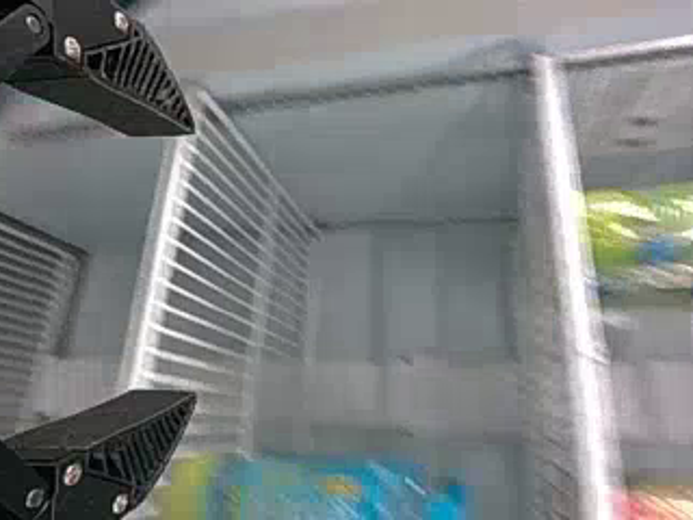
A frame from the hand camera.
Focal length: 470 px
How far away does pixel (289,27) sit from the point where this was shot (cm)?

Close to 34.5 centimeters.

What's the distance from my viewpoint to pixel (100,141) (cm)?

Roughly 49.4 centimeters from the viewpoint.

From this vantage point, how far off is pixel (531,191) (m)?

That's 0.451 meters.

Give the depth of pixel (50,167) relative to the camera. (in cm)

The camera is 55.0 centimeters from pixel (50,167).

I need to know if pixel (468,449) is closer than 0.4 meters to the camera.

No.

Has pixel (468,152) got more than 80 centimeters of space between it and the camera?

No.

